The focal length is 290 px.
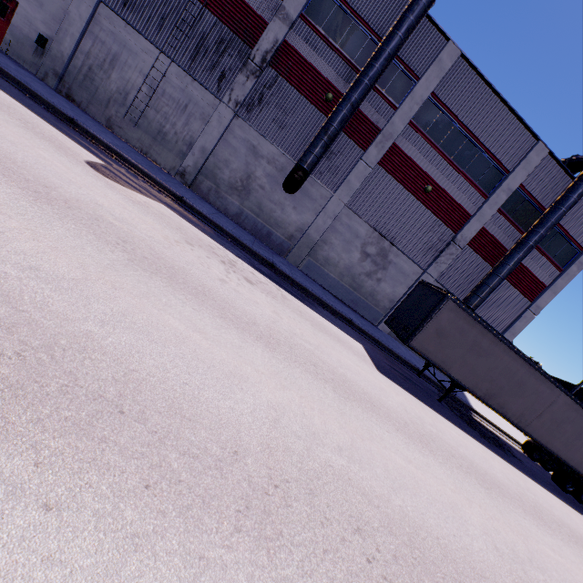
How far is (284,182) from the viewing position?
54.1 feet

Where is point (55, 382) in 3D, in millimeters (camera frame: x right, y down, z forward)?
(-2108, 808, 2600)

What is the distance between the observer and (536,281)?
2036cm

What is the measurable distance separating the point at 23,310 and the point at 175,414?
1.90 meters

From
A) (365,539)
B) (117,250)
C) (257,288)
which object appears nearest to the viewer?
(365,539)

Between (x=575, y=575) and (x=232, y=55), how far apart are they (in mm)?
23100

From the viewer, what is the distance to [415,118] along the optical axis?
17031 mm

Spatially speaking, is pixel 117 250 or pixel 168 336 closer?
pixel 168 336

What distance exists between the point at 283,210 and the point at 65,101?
11959 millimetres

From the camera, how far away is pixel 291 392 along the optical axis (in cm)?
523

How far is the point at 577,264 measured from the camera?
1995 centimetres

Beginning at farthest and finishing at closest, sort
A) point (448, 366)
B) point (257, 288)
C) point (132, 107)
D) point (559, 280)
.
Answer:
1. point (559, 280)
2. point (132, 107)
3. point (448, 366)
4. point (257, 288)

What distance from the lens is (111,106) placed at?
620 inches

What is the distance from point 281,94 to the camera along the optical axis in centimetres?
1612

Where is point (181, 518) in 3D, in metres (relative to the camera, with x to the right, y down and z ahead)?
(-0.88, 1.82, 2.34)

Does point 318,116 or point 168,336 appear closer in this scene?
point 168,336

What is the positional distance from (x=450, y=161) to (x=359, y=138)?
583 centimetres

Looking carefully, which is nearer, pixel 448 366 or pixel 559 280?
pixel 448 366

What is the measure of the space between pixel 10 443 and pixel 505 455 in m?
17.1

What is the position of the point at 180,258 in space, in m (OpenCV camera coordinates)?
(-2.77, -0.83, 7.29)

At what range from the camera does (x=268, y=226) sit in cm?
1808

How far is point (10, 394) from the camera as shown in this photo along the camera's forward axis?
2.29 m

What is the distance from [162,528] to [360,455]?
12.0 ft
